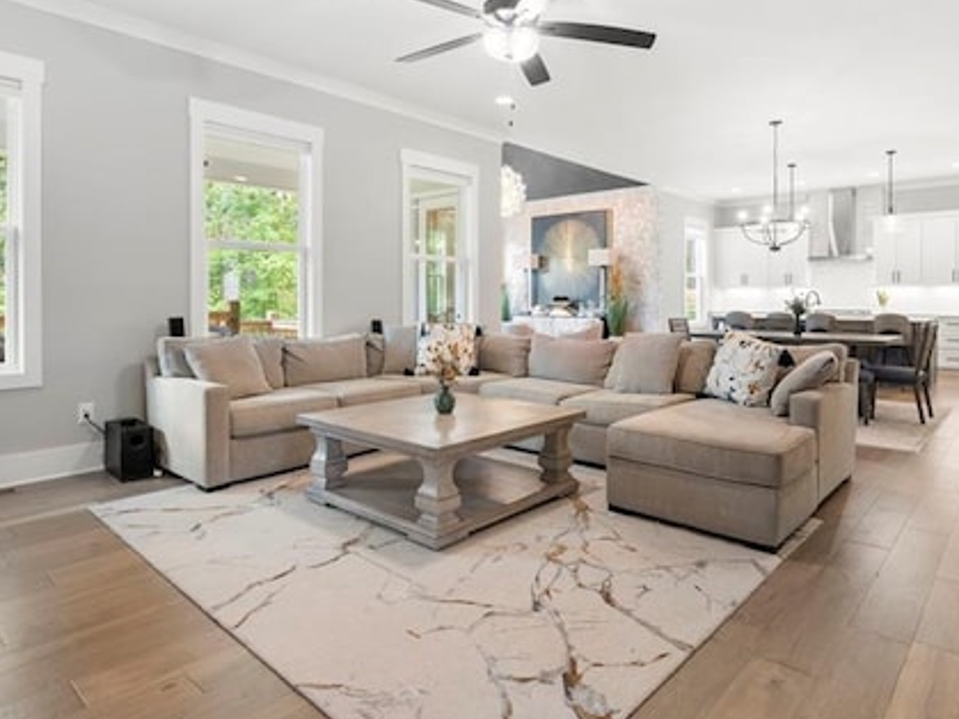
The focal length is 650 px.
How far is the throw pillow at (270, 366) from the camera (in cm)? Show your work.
Endpoints: (268, 337), (272, 388)
Actual size ≈ 36.2 cm
Size in pixels = √((272 - 268)² + (388 - 337)²) = 51 px
Depth = focal length · actual size / size in pixels = 650 · 36.2 / 51 = 461.4 cm
